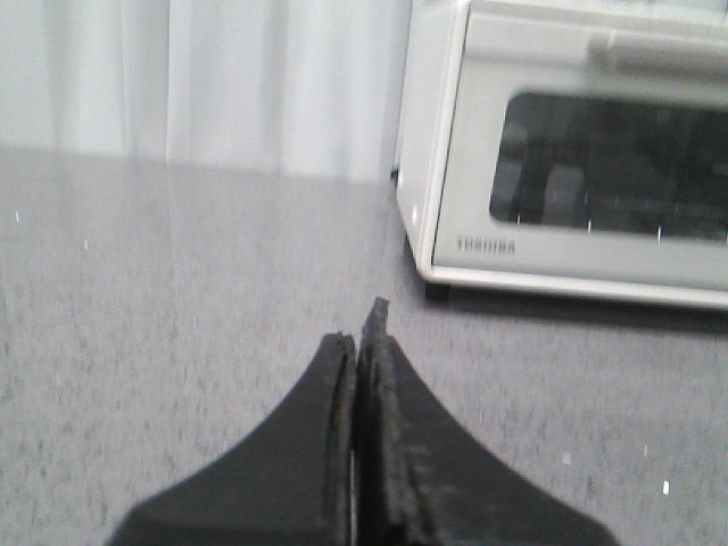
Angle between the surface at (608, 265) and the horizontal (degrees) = 86
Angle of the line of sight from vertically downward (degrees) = 68
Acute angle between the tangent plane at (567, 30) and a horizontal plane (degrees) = 72
